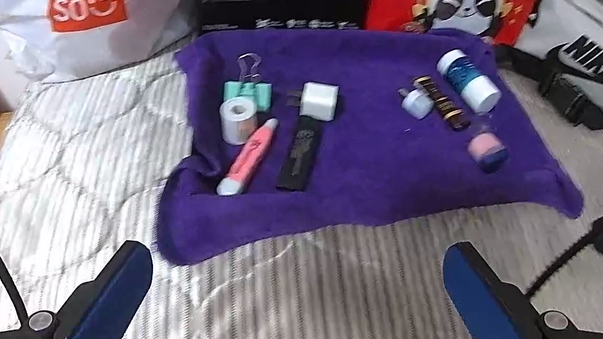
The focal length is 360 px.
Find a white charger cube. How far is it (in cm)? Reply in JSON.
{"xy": [321, 99], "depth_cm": 32.0}
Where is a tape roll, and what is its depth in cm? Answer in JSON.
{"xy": [238, 120], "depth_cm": 29.3}
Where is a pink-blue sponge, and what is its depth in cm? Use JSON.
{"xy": [486, 149], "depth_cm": 30.7}
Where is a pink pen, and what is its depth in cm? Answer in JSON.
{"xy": [245, 157], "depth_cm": 29.0}
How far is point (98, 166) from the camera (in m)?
0.293
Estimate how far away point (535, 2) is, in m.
0.386
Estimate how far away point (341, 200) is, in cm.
24.8
